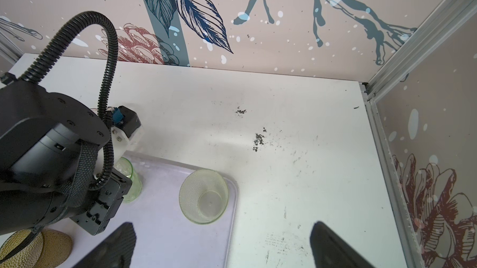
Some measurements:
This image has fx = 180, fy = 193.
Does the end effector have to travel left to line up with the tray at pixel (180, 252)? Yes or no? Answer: yes
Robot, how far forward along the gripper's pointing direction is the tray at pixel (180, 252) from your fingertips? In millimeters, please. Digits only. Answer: 148
